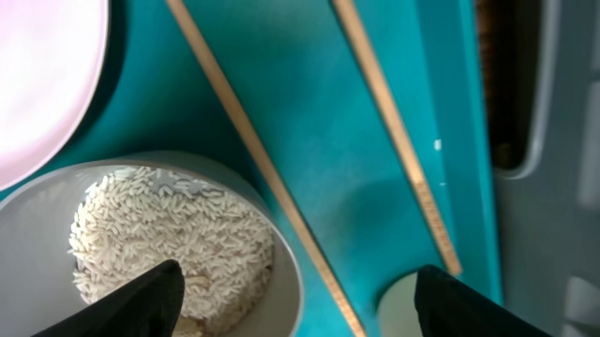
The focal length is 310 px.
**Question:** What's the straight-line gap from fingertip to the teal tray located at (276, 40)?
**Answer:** 3.7 inches

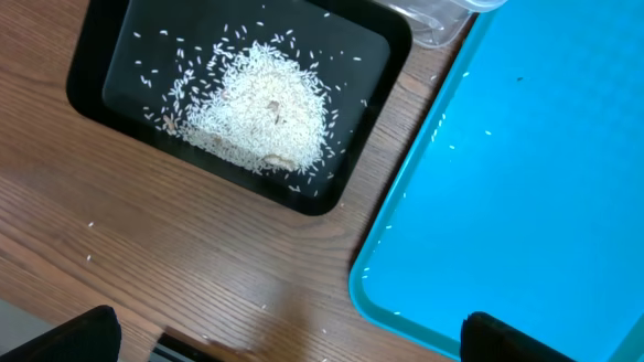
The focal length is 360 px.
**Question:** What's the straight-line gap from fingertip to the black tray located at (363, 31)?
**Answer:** 12.0 inches

